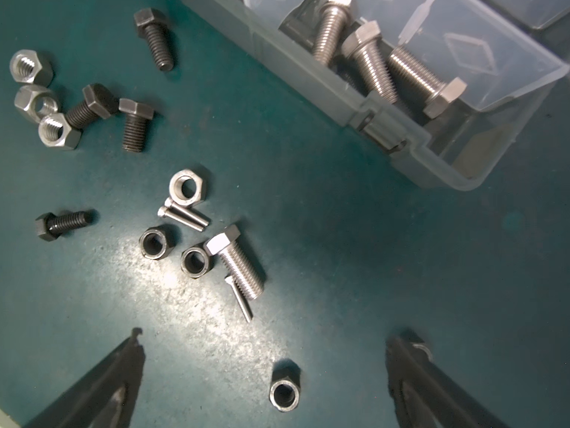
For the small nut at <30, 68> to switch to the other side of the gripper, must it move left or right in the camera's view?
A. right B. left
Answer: A. right
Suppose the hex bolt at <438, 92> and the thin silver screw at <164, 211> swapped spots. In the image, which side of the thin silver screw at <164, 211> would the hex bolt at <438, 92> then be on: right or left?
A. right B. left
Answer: B. left
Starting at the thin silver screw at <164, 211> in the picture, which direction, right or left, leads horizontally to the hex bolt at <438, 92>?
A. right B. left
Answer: A. right
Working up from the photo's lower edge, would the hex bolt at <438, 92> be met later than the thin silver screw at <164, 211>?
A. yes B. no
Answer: A. yes
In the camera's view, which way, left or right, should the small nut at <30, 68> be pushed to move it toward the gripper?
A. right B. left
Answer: A. right
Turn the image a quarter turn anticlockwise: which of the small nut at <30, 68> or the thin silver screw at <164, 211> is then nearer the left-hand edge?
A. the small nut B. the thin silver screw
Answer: A. the small nut
